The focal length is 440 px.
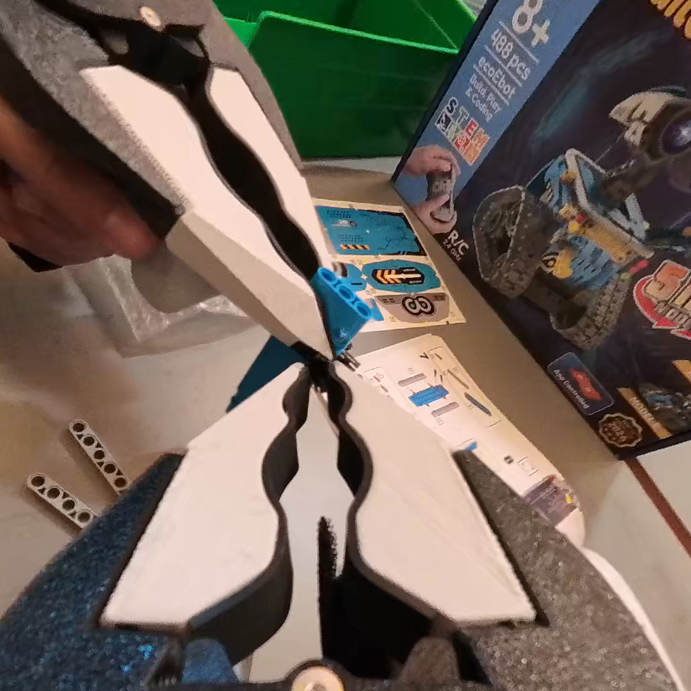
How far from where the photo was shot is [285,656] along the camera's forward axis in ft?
0.58

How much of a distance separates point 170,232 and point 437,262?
0.32 m

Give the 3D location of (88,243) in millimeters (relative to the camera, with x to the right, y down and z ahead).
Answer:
(-104, -39, 181)

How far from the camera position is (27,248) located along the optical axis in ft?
0.62

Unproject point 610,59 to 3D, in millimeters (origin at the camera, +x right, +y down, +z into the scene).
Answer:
(156, -165, 302)

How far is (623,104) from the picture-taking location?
0.30 meters

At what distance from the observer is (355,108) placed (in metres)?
0.39

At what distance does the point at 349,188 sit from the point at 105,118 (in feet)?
1.02

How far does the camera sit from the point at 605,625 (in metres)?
0.06

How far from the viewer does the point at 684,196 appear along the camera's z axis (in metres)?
0.29

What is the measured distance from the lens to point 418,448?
0.309 feet

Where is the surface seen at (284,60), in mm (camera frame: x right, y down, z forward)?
(-40, -176, 311)

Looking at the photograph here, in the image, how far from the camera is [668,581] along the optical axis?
31.5 centimetres

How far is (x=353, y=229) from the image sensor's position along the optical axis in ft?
1.26
